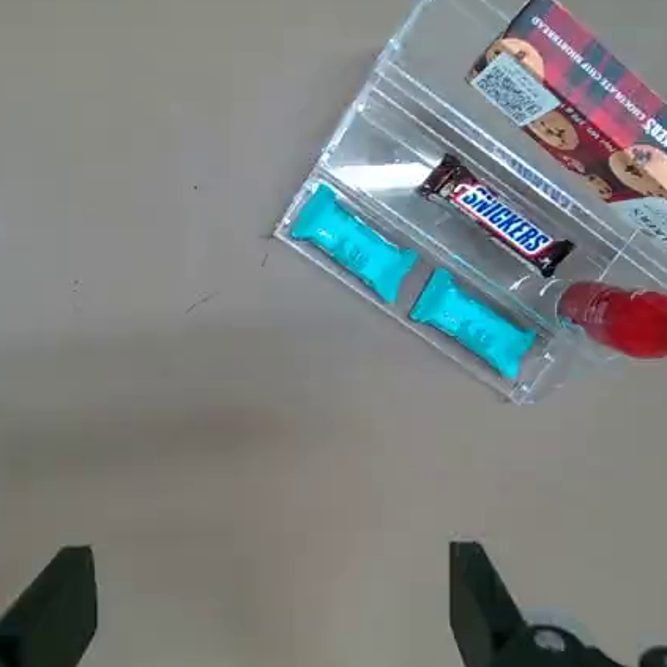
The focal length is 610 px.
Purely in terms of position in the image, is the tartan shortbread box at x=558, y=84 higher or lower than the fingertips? The tartan shortbread box at x=558, y=84 is higher in the image.
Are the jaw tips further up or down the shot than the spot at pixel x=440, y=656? The jaw tips are further up in the shot.
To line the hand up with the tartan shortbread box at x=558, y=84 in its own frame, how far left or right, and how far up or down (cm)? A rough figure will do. You'd move 16 centimetres to the right and 18 centimetres up.
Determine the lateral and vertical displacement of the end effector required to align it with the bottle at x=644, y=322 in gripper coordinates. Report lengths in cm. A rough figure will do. To center the bottle at x=644, y=322 on the tool axis, the gripper moves 24 centimetres to the right and 3 centimetres up.
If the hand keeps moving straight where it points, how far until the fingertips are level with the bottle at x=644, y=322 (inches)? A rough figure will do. Estimated 11 inches.
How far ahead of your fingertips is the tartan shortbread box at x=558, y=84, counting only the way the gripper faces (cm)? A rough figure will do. Roughly 24 centimetres ahead of the tips.
